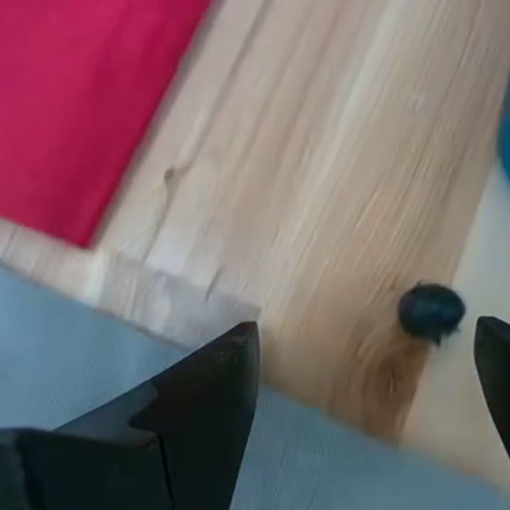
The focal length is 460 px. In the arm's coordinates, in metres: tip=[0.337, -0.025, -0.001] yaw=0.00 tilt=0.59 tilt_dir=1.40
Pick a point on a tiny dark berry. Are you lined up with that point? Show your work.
Tiny dark berry: pixel (432, 310)
Spot straight below the gripper: (358, 341)
Offset right in the image ~ 0.017 m
Offset up in the image ~ 0.007 m
Image right, in the arm's axes = (cos(yaw), sin(yaw)) = (cos(0.00), sin(0.00)) = (1.000, 0.000)
Image up, in the arm's axes = (-sin(yaw), cos(yaw)) = (0.000, 1.000)
Move = offset right * image right + offset up * image up = 0.017 * (1.000, 0.000) + 0.007 * (0.000, 1.000) = (0.017, 0.007) m
New position = tip + move = (0.337, -0.025) + (0.017, 0.007) = (0.354, -0.018) m
Length of the move = sqrt(0.017**2 + 0.007**2) = 0.018 m
Lined up (within 0.02 m)? 0.018 < 0.02, so yes
